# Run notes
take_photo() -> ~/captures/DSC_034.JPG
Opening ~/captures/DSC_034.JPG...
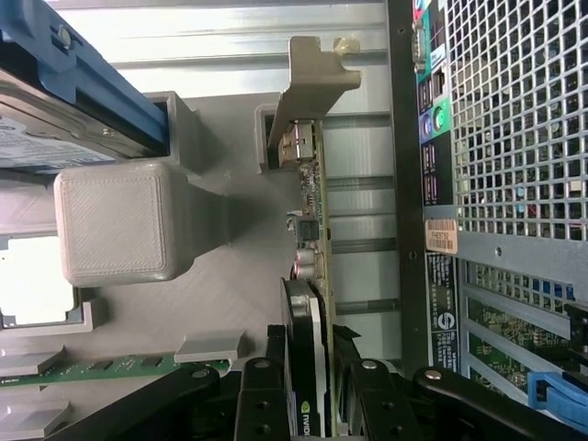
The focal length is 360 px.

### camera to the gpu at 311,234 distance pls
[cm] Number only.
14.4

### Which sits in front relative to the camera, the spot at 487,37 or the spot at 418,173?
spot at 487,37

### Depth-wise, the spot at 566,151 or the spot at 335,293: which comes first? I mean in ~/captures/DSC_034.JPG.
spot at 566,151

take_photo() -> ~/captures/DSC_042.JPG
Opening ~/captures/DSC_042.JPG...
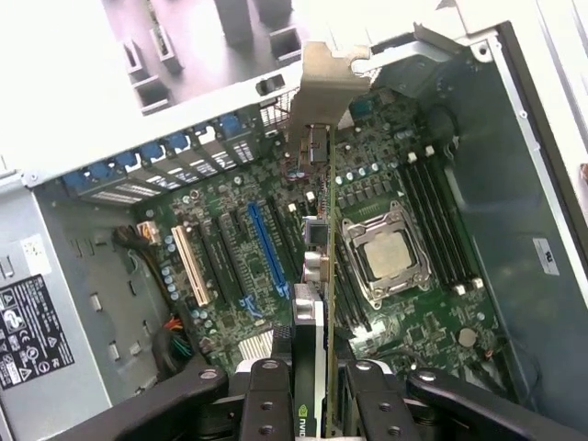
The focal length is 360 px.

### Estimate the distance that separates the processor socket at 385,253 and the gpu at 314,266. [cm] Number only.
25.0

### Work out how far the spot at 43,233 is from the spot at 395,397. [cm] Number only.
24.7

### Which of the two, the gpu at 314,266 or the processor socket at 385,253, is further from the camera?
processor socket

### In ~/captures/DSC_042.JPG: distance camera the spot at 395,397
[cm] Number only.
8.7

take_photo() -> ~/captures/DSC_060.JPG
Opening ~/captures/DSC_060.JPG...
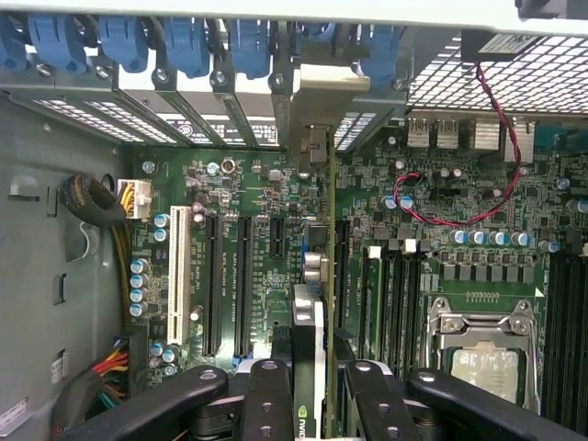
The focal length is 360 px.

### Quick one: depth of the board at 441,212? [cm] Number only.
23.5

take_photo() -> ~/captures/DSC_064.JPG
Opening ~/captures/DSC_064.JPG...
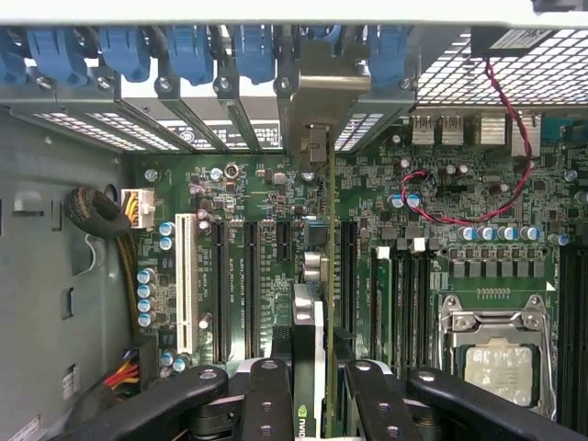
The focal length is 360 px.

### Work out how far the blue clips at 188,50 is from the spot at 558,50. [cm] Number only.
12.9

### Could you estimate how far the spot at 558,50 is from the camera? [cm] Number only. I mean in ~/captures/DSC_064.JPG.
12.9

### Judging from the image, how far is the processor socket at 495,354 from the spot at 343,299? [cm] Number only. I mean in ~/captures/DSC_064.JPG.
10.4

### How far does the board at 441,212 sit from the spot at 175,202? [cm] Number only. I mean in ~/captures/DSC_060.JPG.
17.3

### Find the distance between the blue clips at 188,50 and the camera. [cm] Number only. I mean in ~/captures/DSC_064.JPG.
10.7

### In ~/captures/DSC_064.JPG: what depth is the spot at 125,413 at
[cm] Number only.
7.9

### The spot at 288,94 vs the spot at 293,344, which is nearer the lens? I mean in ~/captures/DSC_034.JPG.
spot at 288,94

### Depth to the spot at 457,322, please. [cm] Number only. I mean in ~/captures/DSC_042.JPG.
38.9

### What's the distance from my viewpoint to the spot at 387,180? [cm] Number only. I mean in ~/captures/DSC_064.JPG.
23.2

